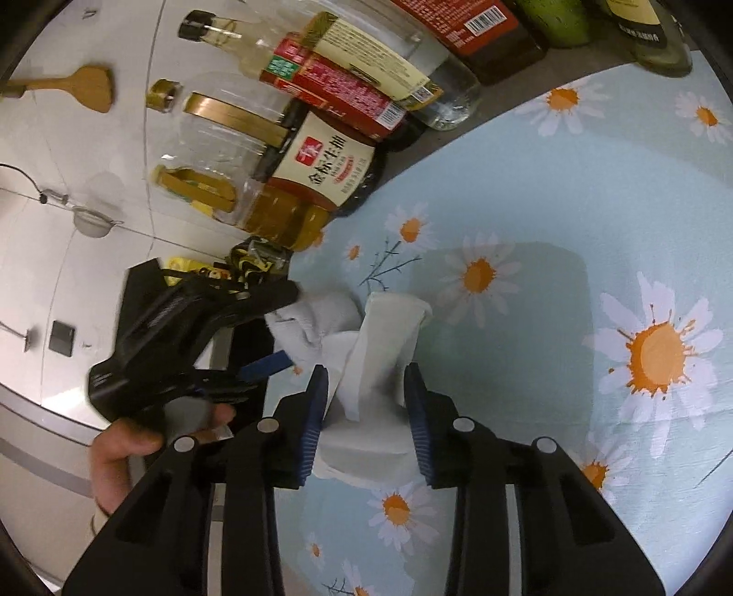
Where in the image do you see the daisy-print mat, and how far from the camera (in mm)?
(573, 207), 102 mm

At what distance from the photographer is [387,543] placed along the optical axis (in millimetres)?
133

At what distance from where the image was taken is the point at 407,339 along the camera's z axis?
134 mm

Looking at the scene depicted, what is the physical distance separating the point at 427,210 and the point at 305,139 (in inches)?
4.98

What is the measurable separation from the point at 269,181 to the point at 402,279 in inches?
6.46

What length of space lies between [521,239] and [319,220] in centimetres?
26.7

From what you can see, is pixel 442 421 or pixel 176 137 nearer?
pixel 442 421

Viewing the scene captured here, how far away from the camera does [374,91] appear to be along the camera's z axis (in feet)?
0.605

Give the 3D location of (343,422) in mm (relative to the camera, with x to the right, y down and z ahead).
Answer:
(-8, 47, 105)

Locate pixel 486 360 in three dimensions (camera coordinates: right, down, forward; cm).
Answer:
(6.1, 2.8, 12.8)

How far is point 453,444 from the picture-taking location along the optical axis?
71 millimetres

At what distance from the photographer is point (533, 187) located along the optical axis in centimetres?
12.3

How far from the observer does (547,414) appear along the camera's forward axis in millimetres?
94

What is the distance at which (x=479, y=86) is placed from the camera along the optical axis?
0.157m

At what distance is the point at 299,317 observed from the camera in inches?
7.41

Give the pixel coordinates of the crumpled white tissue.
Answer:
[366,368]

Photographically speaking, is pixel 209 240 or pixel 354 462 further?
pixel 209 240

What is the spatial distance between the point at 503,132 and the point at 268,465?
21.4cm

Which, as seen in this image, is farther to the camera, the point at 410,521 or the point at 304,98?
the point at 304,98
